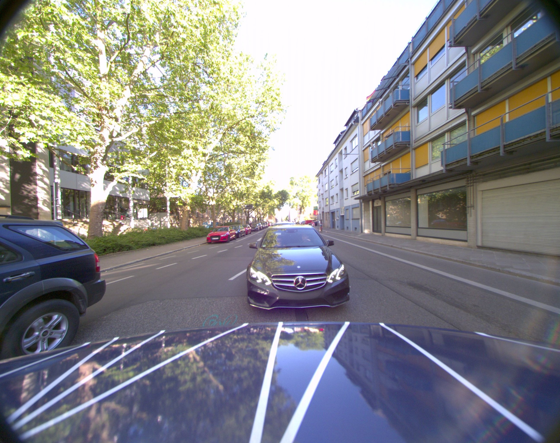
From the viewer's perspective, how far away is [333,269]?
3.49 m

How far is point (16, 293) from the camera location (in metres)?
2.03

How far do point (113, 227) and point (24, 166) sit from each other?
7188 millimetres

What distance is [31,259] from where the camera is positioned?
7.60ft

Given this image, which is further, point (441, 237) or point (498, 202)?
point (441, 237)

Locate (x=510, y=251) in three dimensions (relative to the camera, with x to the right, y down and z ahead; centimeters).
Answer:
(887, 106, 760)

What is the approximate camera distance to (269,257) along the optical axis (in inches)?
168

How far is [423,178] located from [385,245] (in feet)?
14.2

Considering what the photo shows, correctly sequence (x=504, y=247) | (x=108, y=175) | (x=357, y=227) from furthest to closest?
1. (x=357, y=227)
2. (x=108, y=175)
3. (x=504, y=247)

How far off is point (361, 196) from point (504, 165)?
45.8 feet

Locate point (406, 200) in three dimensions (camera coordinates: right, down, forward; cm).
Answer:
(972, -178, 1522)

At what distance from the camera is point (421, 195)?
12.4m

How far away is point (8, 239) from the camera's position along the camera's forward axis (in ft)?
7.22

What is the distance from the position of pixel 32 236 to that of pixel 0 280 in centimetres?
61

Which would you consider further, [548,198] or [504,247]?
[504,247]

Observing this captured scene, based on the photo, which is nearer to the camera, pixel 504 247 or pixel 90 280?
pixel 90 280

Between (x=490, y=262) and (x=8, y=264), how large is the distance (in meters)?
11.4

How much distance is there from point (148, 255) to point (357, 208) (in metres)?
20.8

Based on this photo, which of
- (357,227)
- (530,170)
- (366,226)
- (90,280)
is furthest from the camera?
(357,227)

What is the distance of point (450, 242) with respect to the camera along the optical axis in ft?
33.9

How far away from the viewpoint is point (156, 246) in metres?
13.5

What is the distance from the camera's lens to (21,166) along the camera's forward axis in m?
12.7

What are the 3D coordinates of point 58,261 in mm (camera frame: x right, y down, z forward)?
(-3091, 522, 2735)
